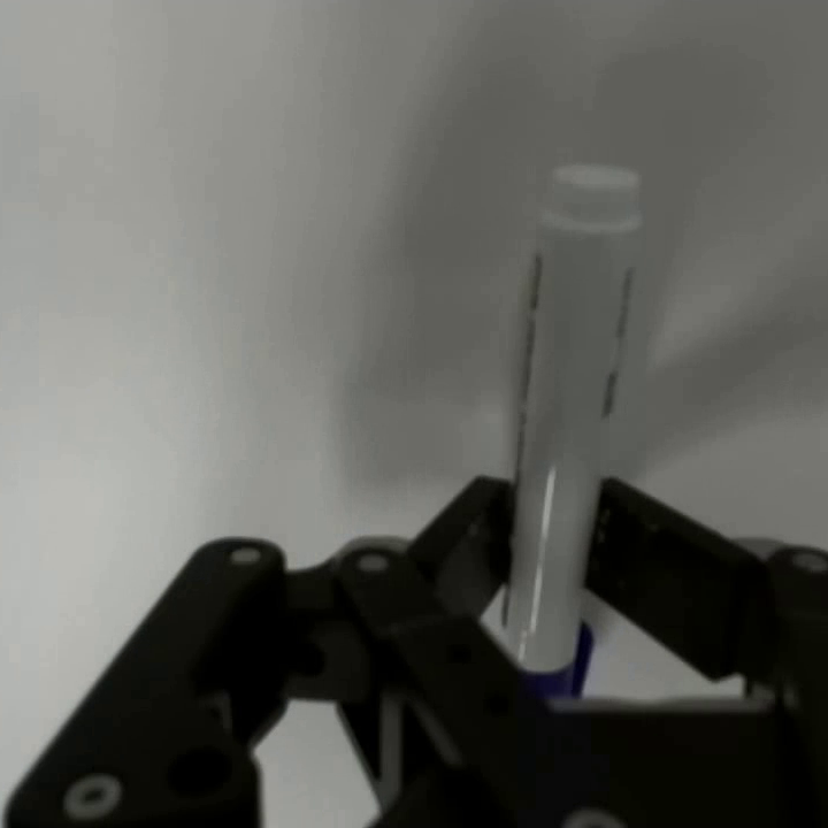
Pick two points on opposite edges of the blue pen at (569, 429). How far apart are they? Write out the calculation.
Real size ≈ 1.5 cm
Endpoints: (517, 425), (604, 433)
Apparent size = √((604 − 517)² + (433 − 425)²) = 87 px
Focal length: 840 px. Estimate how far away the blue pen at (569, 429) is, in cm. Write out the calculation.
Distance = focal length × real size / apparent size = 840 × 1.5 / 87 = 14.5 cm
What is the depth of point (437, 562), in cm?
12.9
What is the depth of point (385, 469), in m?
0.183
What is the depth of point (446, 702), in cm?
9.0
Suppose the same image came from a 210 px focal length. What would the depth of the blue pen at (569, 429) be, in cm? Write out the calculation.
Distance = focal length × real size / apparent size = 210 × 1.5 / 87 = 3.6 cm
